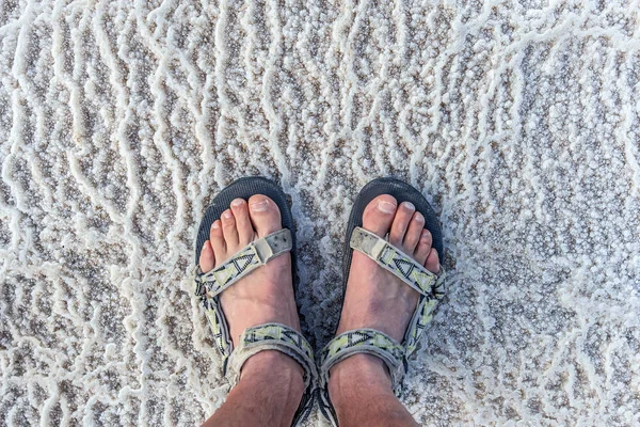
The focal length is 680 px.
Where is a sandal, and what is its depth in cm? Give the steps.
Position in the image: (240, 271)
Edge pixels: (232, 184), (293, 423)
Apparent size = √((293 - 232)² + (423 - 184)²) = 247 px
Real size ≈ 26.5 cm
Depth = focal length · real size / apparent size = 680 · 26.5 / 247 = 73.0 cm
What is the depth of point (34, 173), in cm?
73.8
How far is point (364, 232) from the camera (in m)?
0.725
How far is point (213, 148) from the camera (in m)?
0.739
